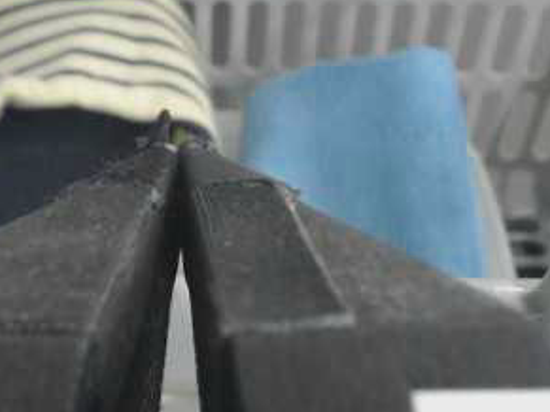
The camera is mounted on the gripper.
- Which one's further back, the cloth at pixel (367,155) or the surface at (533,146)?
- The surface at (533,146).
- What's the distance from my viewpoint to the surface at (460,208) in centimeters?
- Roughly 39.2 cm.
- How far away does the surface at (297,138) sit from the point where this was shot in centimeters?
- Roughly 42.2 cm.
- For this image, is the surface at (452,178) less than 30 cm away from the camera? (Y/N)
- N.
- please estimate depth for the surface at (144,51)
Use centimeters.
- Roughly 43.8 cm.
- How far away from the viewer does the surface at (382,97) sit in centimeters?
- Roughly 43.2 cm.
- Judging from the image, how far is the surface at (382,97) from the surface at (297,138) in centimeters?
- Roughly 3.6 cm.
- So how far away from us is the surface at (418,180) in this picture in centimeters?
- Roughly 40.2 cm.
